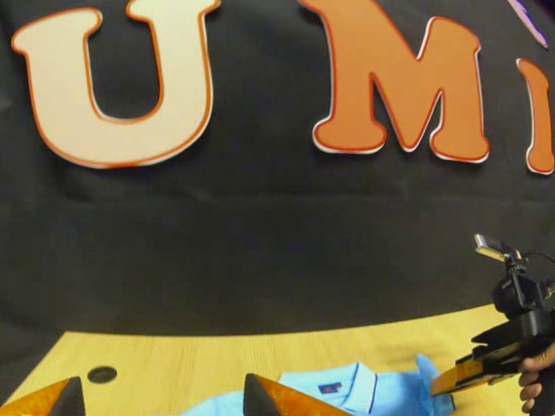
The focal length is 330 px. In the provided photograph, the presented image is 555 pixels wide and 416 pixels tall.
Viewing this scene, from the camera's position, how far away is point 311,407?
0.111 metres

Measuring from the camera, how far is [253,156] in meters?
0.489

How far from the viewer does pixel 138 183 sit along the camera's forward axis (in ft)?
1.558

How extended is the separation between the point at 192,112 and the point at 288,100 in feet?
0.480

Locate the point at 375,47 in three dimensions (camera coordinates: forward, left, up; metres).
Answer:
(0.460, -0.188, 0.296)

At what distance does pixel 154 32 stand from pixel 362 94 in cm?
33.6

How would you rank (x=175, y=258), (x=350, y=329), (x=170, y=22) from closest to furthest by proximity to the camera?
(x=170, y=22)
(x=175, y=258)
(x=350, y=329)

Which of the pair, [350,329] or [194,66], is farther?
[350,329]

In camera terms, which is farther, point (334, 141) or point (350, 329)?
point (350, 329)

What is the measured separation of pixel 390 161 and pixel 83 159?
0.505m

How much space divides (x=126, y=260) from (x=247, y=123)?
1.104 ft

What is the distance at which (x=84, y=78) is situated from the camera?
422 millimetres

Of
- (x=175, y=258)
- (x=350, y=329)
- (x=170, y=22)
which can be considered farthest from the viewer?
(x=350, y=329)

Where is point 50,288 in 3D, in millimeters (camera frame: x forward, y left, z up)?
(490, 431, -175)

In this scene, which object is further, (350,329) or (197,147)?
(350,329)

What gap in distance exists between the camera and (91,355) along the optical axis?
46.7 centimetres

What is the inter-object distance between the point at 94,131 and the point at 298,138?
32.1 centimetres

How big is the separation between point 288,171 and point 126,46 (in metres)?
0.346

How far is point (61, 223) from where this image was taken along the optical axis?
47.3cm

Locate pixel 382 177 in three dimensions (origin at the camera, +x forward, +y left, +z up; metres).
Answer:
(0.526, -0.180, 0.060)

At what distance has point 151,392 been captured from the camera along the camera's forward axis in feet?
1.308

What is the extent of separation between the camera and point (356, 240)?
1.839 ft

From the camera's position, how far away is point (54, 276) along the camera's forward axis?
1.603 ft
